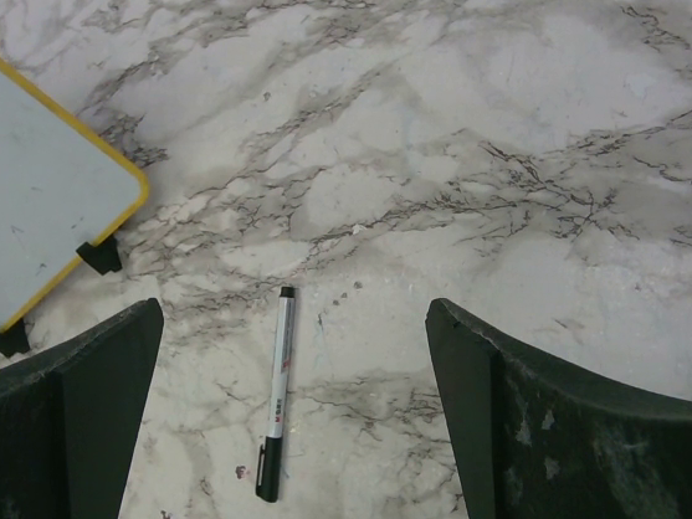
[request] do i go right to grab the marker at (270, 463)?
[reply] No.
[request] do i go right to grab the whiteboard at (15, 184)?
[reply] No.
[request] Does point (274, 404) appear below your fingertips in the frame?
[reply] Yes.
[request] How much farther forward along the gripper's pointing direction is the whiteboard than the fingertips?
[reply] Approximately 0.19 meters.
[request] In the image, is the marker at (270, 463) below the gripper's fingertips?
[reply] Yes.
